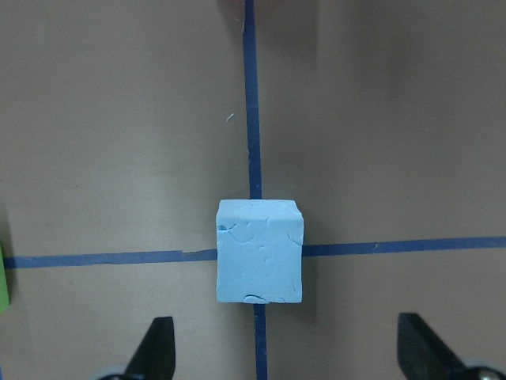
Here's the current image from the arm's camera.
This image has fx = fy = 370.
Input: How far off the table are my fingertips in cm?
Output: about 15.0 cm
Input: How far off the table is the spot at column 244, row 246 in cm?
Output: about 6.0 cm
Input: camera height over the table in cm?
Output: about 29.6 cm
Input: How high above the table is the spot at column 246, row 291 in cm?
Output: about 6.1 cm
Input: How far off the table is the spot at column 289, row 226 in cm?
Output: about 6.0 cm
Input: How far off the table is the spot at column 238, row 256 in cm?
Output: about 6.0 cm
